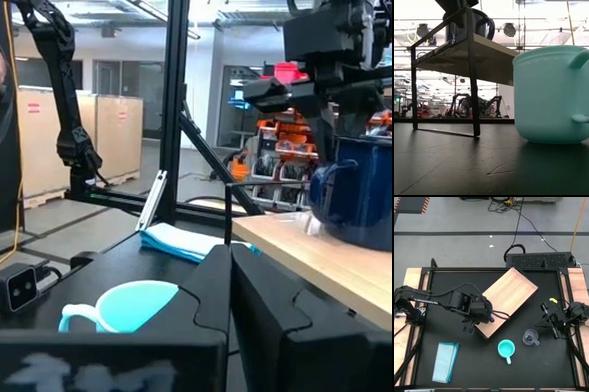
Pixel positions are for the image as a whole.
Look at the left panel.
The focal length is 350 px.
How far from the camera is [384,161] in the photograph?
0.28 meters

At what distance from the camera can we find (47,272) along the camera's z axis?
1.537 feet

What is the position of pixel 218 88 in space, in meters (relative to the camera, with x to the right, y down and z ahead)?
(0.294, -1.424, 4.697)

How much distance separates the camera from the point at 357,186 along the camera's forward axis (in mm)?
301

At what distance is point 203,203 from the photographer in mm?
891

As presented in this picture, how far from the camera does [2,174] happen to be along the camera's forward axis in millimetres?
2519

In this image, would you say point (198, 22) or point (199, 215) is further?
point (198, 22)

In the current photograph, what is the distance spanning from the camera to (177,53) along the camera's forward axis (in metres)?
0.71

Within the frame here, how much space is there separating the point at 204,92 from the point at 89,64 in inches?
63.14

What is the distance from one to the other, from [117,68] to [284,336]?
507.2cm

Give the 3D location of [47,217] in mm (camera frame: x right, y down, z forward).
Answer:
(-1340, 192, 3160)

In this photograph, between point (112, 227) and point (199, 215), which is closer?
point (199, 215)

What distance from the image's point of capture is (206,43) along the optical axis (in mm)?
4576

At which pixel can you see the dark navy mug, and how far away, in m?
(384, 191), 0.287 m

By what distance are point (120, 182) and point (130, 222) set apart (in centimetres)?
74.3

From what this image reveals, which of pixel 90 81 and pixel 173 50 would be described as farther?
pixel 90 81

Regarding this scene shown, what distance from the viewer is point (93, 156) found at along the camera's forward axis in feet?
2.79

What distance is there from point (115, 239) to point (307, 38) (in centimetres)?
262.6
